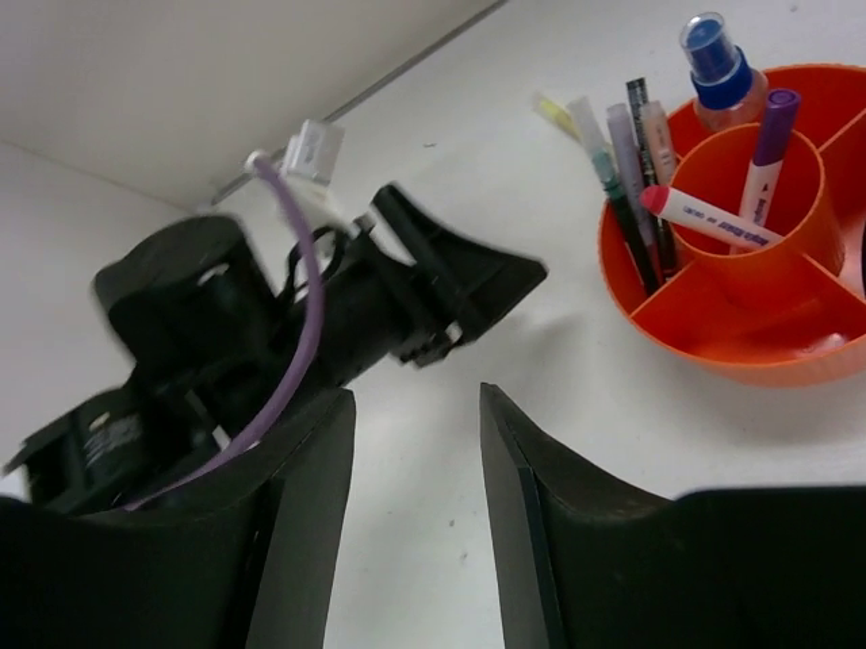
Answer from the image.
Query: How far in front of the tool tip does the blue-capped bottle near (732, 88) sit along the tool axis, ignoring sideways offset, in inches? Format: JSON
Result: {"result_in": 5.8}
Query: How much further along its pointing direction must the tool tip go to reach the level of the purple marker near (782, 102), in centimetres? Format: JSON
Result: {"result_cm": 12.0}
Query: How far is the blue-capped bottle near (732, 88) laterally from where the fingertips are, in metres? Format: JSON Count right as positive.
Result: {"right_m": 0.136}
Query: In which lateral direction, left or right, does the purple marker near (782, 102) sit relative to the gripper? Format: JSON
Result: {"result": "right"}
